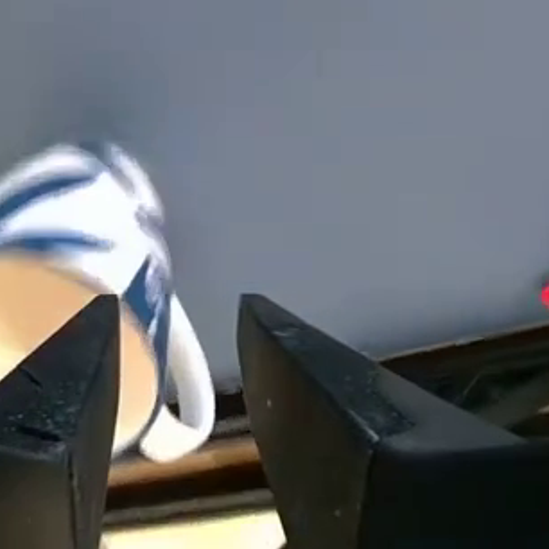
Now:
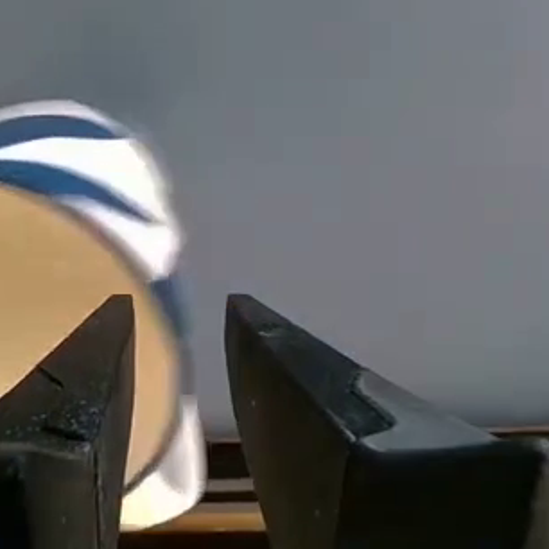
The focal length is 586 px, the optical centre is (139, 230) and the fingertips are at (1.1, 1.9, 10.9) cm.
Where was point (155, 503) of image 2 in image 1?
[171, 440]
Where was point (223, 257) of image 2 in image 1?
[213, 240]
